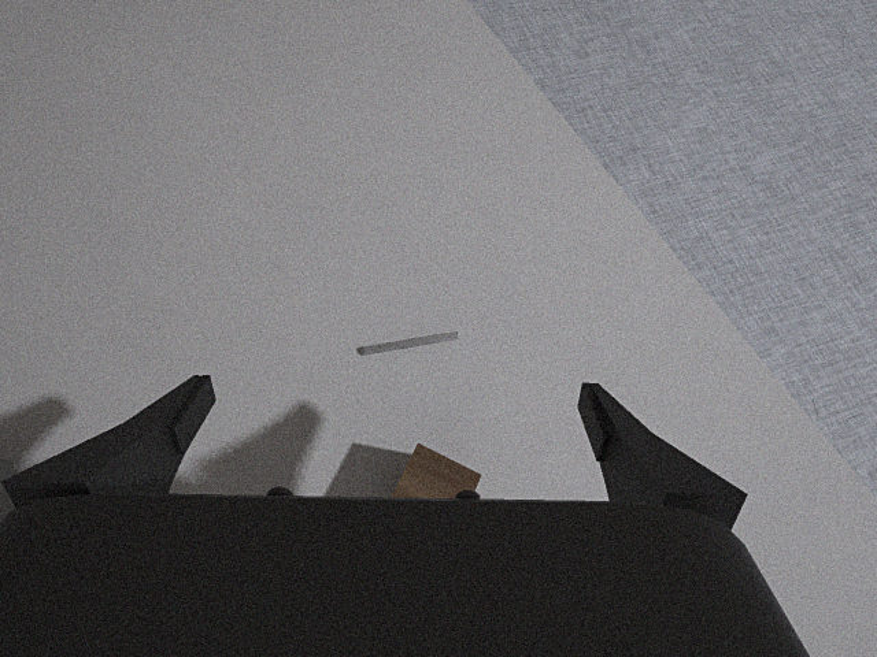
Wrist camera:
- How far ahead of your fingertips is the block near (x=435, y=477), counting only the way the gripper faces?
- 0.027m
- Work out how much the end effector should move sideways and vertically to point at the block near (x=435, y=477).
- 0.011m to the right and 0.064m down
- Tool tip moves 0.13m along its heading. Still short of the driver bit near (x=410, y=342) afterwards? Yes or no?
- No
